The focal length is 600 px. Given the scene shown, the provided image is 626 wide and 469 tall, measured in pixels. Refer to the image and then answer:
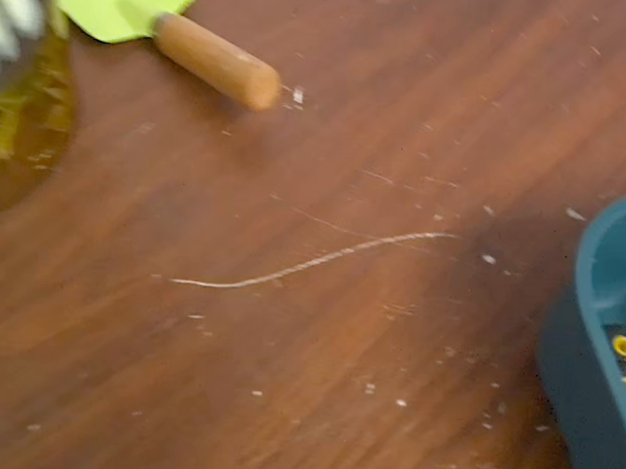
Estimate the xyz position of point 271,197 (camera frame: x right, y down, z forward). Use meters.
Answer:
(-0.022, -0.017, 0.303)

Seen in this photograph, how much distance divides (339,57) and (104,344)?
0.668 feet

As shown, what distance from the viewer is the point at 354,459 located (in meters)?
0.246

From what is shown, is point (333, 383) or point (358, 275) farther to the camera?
point (358, 275)

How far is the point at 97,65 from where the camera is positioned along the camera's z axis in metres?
0.331

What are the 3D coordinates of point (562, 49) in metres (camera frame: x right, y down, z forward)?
(0.157, -0.109, 0.385)

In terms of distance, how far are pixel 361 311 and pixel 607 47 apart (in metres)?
0.249

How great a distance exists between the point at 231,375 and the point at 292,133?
0.422 ft

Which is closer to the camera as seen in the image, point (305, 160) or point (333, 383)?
point (333, 383)

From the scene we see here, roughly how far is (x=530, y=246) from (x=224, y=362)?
0.162 m

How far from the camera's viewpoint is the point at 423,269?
11.53 inches

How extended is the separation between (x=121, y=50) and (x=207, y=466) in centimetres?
22.2

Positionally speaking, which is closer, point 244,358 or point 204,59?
point 244,358

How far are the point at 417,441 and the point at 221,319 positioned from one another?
9.6cm

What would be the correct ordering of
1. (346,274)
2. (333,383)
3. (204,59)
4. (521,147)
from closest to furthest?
(333,383)
(346,274)
(204,59)
(521,147)

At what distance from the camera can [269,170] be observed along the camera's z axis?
310 mm

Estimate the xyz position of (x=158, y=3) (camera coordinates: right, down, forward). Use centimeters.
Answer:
(-9.2, -12.7, 34.9)

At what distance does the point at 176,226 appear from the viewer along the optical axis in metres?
0.288

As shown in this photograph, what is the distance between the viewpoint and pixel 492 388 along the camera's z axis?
0.880 ft

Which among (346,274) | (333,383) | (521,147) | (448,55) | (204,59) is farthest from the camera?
(448,55)

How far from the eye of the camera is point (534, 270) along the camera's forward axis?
301 millimetres

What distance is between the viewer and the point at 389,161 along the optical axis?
0.323 m

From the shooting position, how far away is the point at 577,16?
0.403m
